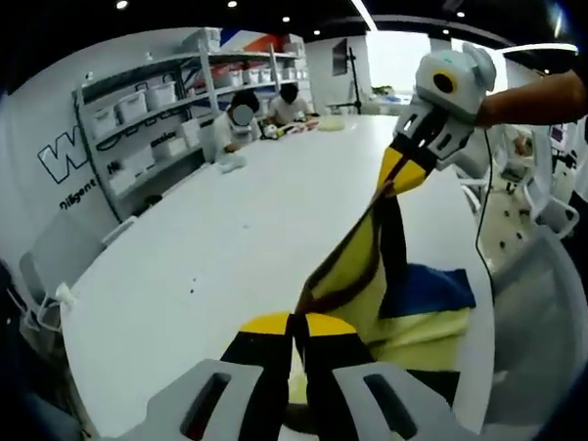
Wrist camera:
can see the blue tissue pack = No
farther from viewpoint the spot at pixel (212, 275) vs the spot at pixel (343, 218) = The spot at pixel (343, 218)
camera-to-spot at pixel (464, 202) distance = 46.0 cm
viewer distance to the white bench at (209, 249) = 49.3 cm
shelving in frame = Yes
